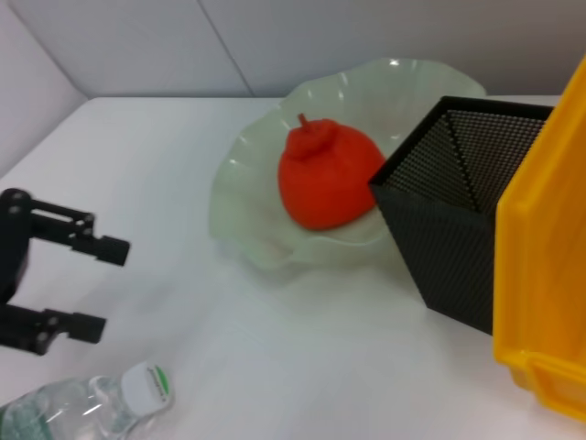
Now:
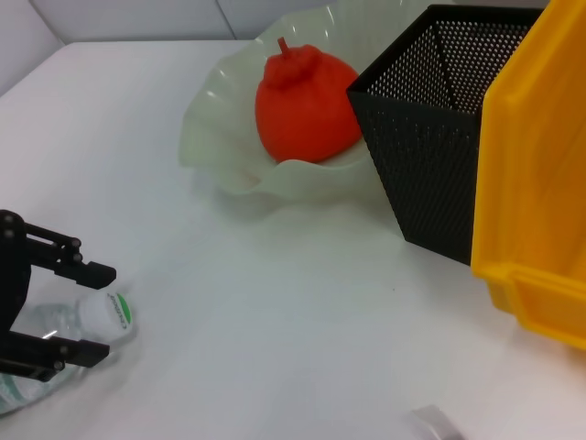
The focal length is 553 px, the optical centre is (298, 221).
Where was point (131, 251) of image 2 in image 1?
[164, 315]
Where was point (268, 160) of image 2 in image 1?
[291, 224]
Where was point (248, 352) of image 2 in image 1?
[282, 420]
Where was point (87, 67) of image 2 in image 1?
[111, 124]
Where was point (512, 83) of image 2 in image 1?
[522, 191]
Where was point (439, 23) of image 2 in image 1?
[451, 112]
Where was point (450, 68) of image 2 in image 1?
[466, 153]
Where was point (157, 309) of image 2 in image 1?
[192, 375]
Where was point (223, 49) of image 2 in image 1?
[242, 107]
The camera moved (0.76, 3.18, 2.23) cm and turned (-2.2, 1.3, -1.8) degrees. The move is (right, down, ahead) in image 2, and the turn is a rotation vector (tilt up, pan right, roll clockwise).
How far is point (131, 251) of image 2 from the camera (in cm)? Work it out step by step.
Match in image 1: (164, 315)
Lens distortion: small
Corrected for the turn = (164, 315) rotated by (2.2, -1.3, 1.8) degrees = (149, 289)
Shift in y = 289 - 251 = 38 px
Pixels from centre = 289 - 221 = 68 px
Depth = (focal length * move down - pixels from centre * move ahead) / shift = (553 * 3.18 - 68 * 2.23) / 38 = (1758.54 - 151.64) / 38 = 1606.9 / 38 = 42.3 cm
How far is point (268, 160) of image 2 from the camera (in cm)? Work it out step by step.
Match in image 1: (291, 224)
Lens distortion: small
Corrected for the turn = (291, 224) rotated by (2.2, -1.3, 1.8) degrees = (279, 202)
Shift in y = 202 - 160 = 42 px
Pixels from centre = 202 - 221 = -19 px
Depth = (focal length * move down - pixels from centre * move ahead) / shift = (553 * 3.18 - (-19) * 2.23) / 42 = (1758.54 - (-42.37)) / 42 = 1800.91 / 42 = 42.9 cm
